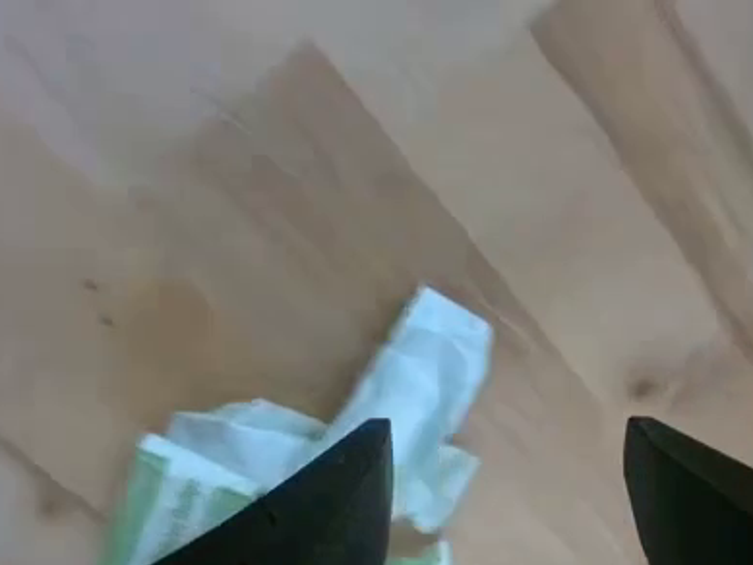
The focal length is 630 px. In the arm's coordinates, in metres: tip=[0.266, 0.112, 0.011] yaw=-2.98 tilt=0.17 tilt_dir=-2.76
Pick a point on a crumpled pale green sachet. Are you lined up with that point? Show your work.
Crumpled pale green sachet: pixel (421, 395)
Going straight down, the gripper lands at: (500, 400)
Error right in the picture ≈ -0.017 m
Error up in the picture ≈ 0.004 m
Picture right, in the arm's axes = (cos(yaw), sin(yaw)) = (cos(-2.98), sin(-2.98)) = (-0.987, -0.161)
Picture up, in the arm's axes = (-sin(yaw), cos(yaw)) = (0.161, -0.987)
Move = error right * picture right + error up * picture up = -0.017 * (-0.987, -0.161) + 0.004 * (0.161, -0.987) = (0.017, -0.001) m
New position = tip + move = (0.266, 0.112) + (0.017, -0.001) = (0.283, 0.111) m
Length of the move = sqrt(0.017^2 + (-0.001)^2) = 0.017 m
Lined up (within 0.02 m)? 0.017 < 0.02, so yes
